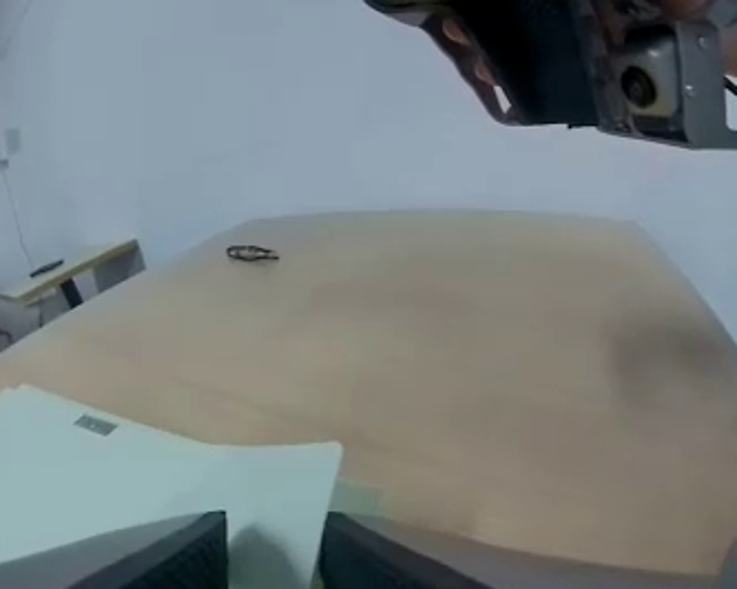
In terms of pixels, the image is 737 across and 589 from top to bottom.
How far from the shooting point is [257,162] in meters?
0.996

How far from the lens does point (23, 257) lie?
1.552 metres

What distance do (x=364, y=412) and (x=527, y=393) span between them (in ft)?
0.445

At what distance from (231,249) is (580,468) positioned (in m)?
0.674

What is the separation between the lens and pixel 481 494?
0.186 m

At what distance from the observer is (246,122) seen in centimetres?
94.7

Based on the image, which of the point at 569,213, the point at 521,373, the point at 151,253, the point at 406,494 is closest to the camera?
the point at 406,494

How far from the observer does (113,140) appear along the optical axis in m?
1.128

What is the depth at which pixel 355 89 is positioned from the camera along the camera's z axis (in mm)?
821

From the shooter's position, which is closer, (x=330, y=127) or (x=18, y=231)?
(x=330, y=127)

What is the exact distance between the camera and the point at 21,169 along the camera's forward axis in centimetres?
140.2

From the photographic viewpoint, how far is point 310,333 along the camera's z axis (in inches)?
14.62

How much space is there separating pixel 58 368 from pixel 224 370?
0.289 metres

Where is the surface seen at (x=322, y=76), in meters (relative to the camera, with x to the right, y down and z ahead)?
(-0.097, -0.581, 0.830)

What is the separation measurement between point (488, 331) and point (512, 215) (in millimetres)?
513

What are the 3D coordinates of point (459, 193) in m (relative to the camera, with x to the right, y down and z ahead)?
(0.228, -0.251, 0.852)

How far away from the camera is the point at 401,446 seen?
0.225m

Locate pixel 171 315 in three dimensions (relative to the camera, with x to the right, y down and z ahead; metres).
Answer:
(-0.296, 0.025, 0.449)

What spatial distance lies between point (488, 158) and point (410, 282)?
496 mm

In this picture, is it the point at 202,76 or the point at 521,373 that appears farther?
the point at 202,76

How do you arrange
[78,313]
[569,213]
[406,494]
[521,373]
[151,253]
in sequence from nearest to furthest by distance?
[406,494]
[521,373]
[78,313]
[569,213]
[151,253]

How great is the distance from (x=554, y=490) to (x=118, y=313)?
2.115ft

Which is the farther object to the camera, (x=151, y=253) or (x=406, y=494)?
(x=151, y=253)
